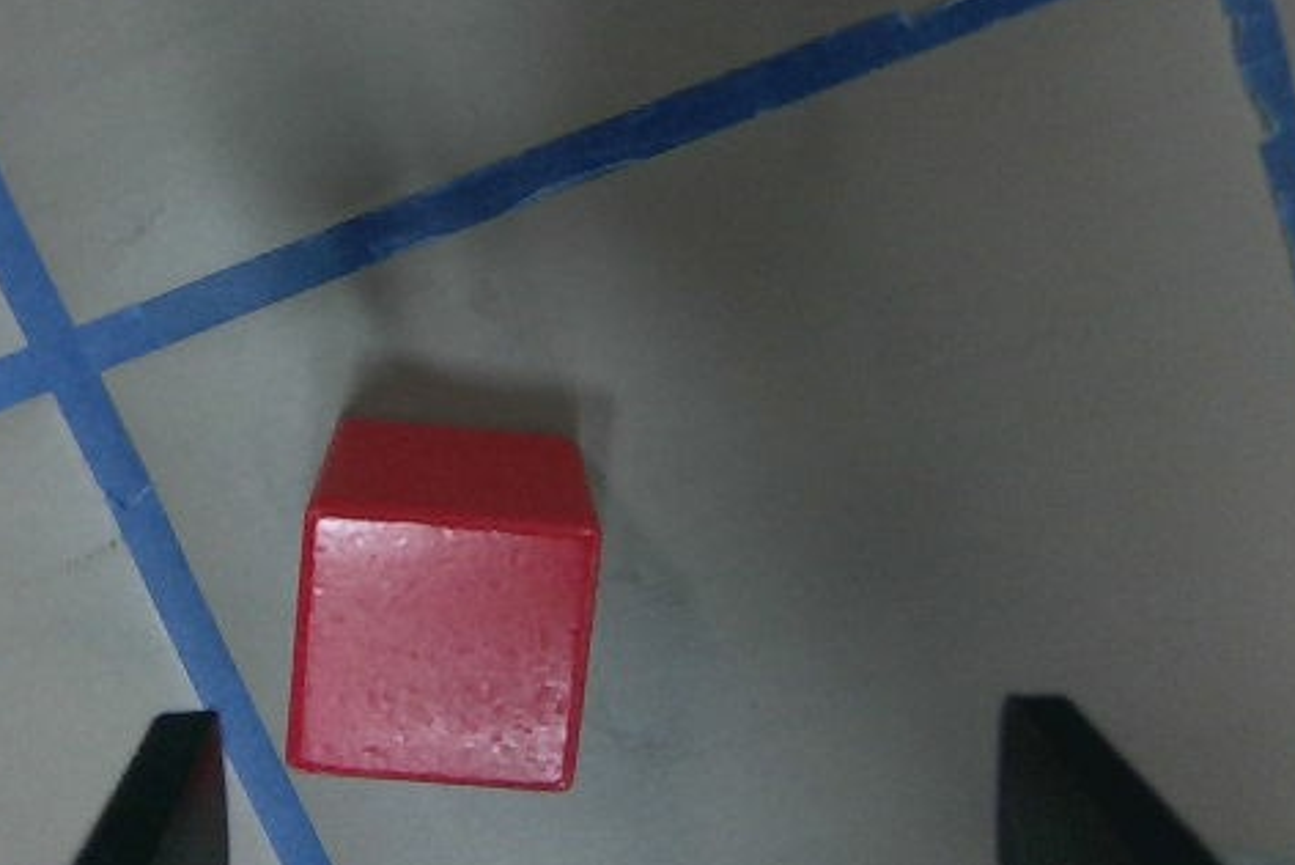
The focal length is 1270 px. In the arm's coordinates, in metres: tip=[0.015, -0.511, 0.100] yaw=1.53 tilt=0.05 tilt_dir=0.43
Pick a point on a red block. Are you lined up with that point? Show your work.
Red block: pixel (451, 550)
Where the gripper would land: (574, 576)
Error right in the image: about -0.020 m
Error up in the image: about 0.005 m
Image right, in the arm's axes = (cos(yaw), sin(yaw)) = (cos(1.53), sin(1.53)) = (0.041, 0.999)
Image up, in the arm's axes = (-sin(yaw), cos(yaw)) = (-0.999, 0.041)
Move = error right * image right + error up * image up = -0.020 * (0.041, 0.999) + 0.005 * (-0.999, 0.041) = (-0.006, -0.020) m
New position = tip + move = (0.015, -0.511) + (-0.006, -0.020) = (0.009, -0.531) m
Length of the move = sqrt((-0.006)^2 + (-0.020)^2) = 0.021 m
Lined up (within 0.02 m)? 0.021 >= 0.02, so no
